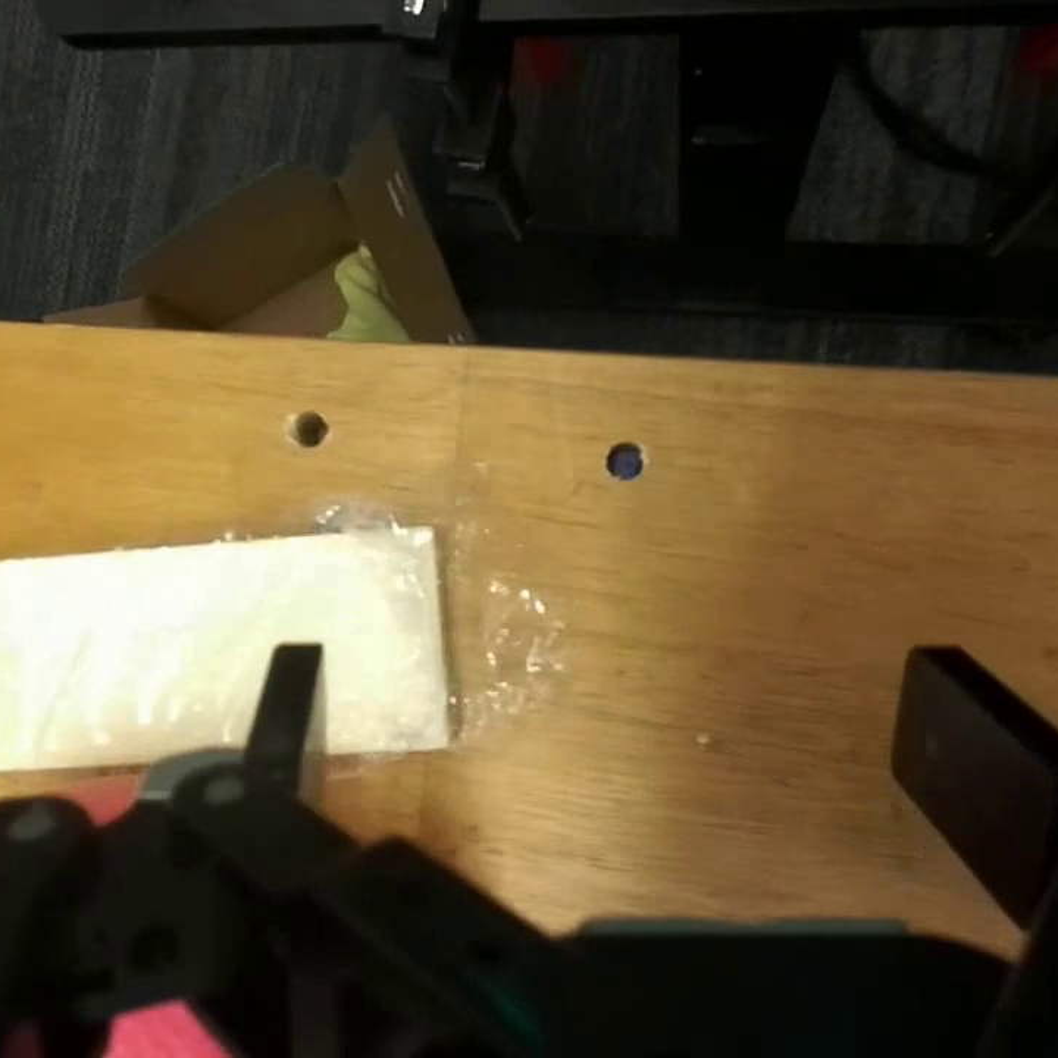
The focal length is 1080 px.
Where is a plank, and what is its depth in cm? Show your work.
Position in the image: (72, 659)
Edge pixels: (31, 560), (42, 767)
Span in the image = sqrt((42 - 31)^2 + (767 - 560)^2) = 207 px
Real span ≈ 5.1 cm
Distance from the camera = focal length * real span / span in the image = 1080 * 5.1 / 207 = 26.6 cm
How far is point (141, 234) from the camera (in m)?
1.27
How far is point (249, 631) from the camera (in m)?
0.26
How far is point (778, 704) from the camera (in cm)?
24.7
